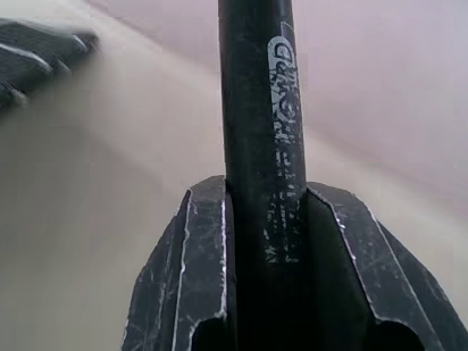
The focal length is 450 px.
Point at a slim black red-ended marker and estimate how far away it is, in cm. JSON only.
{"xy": [278, 349], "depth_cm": 7.4}
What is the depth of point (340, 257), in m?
0.07
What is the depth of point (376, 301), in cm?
5.8
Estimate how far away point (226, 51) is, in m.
0.10
